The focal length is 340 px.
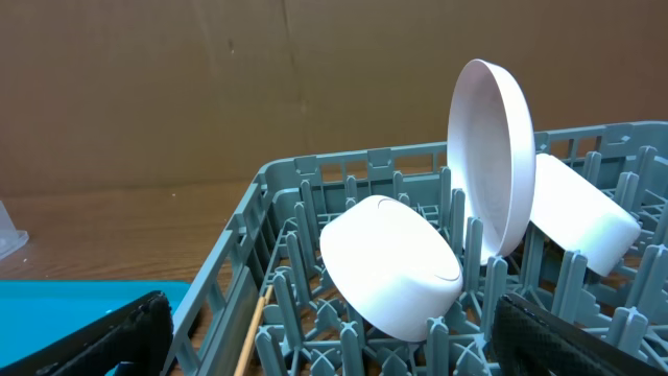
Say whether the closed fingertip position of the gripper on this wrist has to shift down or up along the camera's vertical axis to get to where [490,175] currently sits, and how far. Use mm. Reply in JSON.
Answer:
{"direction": "up", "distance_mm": 45}

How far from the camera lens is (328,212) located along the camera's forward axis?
46.7 cm

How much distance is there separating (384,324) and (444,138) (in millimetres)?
433

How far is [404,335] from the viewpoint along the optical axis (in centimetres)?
23.1

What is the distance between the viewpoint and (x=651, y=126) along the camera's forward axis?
390 millimetres

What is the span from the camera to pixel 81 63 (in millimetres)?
611

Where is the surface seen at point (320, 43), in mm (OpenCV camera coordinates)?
(-16, -231, 547)

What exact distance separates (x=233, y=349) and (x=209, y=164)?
0.47m

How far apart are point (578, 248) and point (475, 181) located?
4.71 inches

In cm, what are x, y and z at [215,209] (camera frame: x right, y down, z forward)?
(-19.6, 3.9, 57.4)

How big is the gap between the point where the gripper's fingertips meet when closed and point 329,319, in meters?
0.22

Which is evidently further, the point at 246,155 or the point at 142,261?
the point at 246,155

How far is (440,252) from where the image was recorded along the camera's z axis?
263 millimetres

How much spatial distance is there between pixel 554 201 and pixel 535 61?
0.35m

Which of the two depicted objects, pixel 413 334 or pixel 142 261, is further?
pixel 142 261

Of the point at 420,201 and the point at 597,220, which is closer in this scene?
the point at 597,220

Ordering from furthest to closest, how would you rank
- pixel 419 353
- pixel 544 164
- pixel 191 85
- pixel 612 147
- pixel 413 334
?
pixel 191 85
pixel 612 147
pixel 544 164
pixel 419 353
pixel 413 334

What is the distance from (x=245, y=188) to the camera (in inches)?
25.19

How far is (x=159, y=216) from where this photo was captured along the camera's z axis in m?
0.58

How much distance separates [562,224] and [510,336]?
21.7cm

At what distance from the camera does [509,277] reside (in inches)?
12.61

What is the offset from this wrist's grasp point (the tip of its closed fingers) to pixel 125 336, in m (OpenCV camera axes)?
(-0.045, -0.001, -0.020)

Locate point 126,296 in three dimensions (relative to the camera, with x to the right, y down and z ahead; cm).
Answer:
(-24.0, 12.9, 39.4)

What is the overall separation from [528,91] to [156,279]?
611 mm

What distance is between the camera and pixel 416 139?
1.951ft

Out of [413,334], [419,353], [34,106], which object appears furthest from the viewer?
[34,106]

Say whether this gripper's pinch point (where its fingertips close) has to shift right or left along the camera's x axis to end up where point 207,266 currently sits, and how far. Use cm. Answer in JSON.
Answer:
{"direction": "left", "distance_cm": 9.6}
